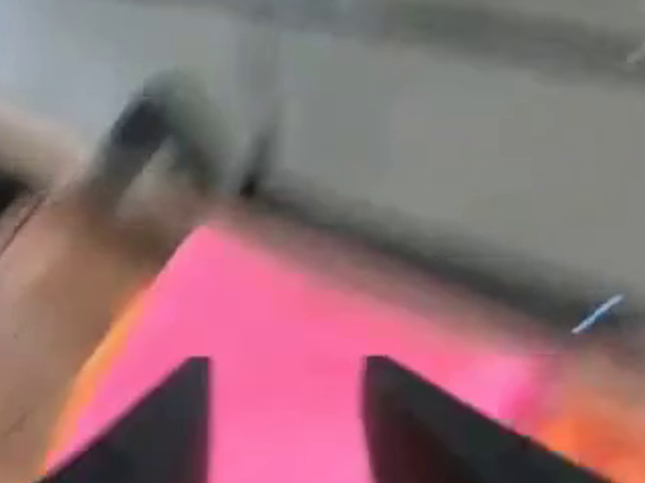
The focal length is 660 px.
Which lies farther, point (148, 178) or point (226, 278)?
point (148, 178)

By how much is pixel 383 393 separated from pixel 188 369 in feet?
0.095

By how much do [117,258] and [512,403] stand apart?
23.2cm

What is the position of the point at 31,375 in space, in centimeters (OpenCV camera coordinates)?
(-15.3, 7.0, 32.4)

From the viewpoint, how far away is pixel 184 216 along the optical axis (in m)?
0.380

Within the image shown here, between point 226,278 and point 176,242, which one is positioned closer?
point 226,278

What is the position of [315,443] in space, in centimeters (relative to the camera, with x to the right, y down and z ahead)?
(-0.3, 7.1, 22.8)

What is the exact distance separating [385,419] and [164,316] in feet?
0.585

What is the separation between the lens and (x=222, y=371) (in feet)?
0.803

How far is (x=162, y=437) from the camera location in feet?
0.236

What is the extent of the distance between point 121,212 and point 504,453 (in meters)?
0.332

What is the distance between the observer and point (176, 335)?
25.3cm

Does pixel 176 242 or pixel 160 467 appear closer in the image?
pixel 160 467

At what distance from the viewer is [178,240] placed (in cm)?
36.3

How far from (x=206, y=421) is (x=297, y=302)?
167mm

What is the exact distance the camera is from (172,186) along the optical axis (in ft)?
1.292

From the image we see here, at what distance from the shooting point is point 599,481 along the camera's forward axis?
0.227 ft

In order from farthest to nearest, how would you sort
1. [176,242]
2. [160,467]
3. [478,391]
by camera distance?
[176,242] → [478,391] → [160,467]

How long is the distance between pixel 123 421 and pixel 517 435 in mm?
47

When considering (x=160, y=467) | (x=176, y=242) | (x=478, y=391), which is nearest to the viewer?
(x=160, y=467)

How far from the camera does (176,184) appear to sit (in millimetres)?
397

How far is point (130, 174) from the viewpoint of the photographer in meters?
0.371

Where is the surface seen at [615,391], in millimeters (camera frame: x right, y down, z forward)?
(116, 60, 273)
